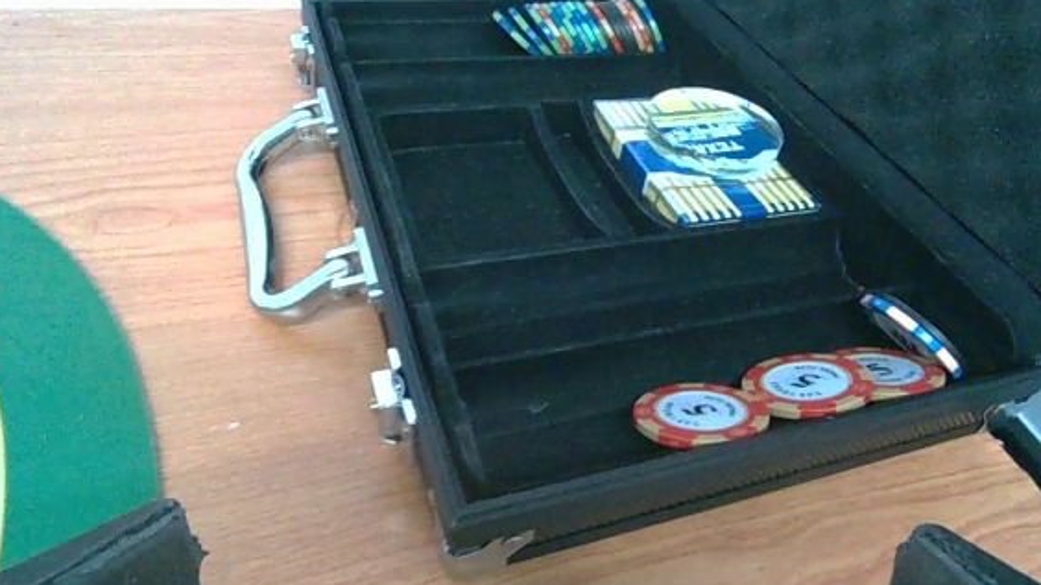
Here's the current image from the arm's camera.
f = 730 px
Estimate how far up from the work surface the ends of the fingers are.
about 97 millimetres
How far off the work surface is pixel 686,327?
about 22 millimetres
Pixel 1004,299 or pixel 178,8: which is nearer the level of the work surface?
pixel 178,8
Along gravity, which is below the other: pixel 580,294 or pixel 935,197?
pixel 580,294
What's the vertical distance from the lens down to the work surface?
about 186 millimetres
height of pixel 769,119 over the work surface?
about 37 millimetres
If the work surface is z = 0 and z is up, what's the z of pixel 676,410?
about 19 millimetres
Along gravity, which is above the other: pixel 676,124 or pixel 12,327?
pixel 676,124
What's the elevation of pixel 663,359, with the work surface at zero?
about 16 millimetres
